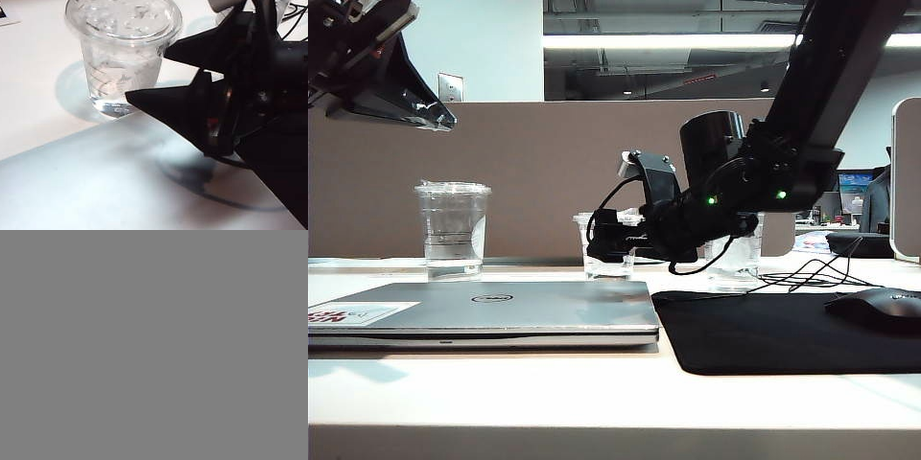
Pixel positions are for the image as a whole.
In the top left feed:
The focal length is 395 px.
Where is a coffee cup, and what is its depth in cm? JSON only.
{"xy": [122, 48], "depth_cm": 30.8}
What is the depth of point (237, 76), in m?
0.294
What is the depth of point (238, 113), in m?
0.281
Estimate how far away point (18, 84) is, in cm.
40.1
